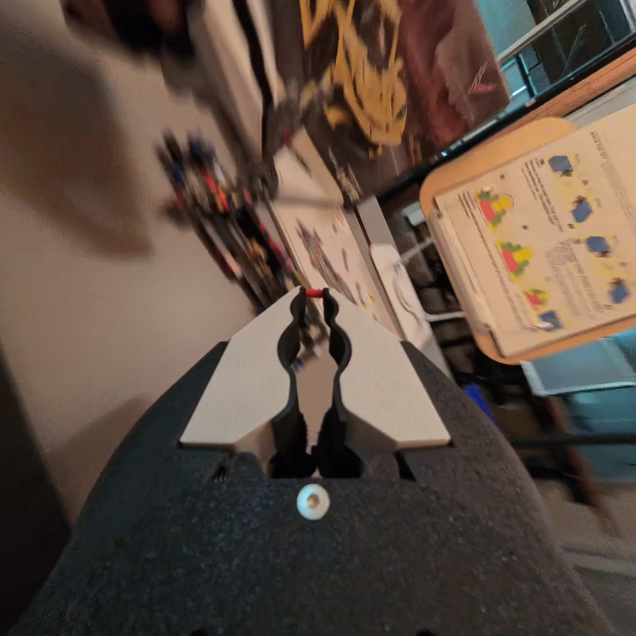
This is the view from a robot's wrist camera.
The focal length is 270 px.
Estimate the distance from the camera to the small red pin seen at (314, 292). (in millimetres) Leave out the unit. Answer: 152
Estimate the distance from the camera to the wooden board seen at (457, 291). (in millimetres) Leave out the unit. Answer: 450
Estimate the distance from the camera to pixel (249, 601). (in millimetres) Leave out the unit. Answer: 39
